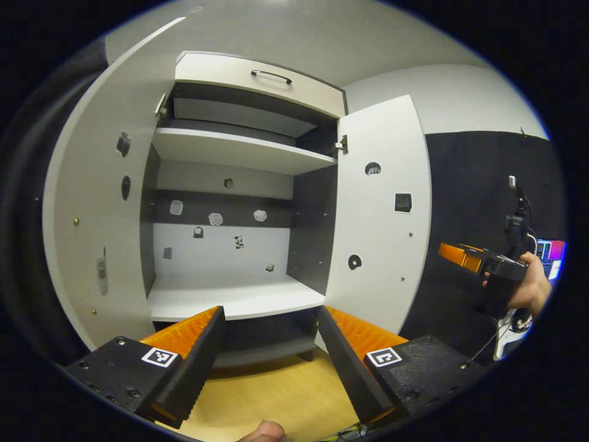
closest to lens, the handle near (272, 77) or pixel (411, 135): Pixel (411, 135)
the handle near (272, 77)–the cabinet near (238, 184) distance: 404mm
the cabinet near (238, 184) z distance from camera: 624mm
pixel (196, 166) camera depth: 552mm
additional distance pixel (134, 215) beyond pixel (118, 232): 70mm
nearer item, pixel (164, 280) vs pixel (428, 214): Pixel (428, 214)
